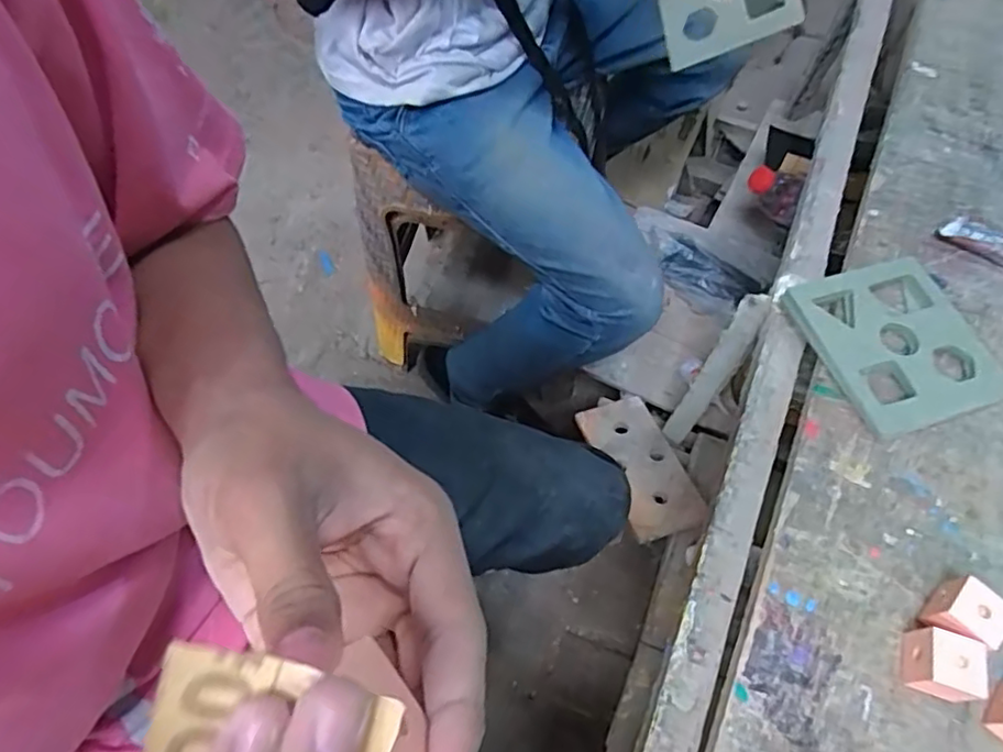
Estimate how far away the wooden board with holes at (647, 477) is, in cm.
80.0
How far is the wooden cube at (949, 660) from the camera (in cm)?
39.1
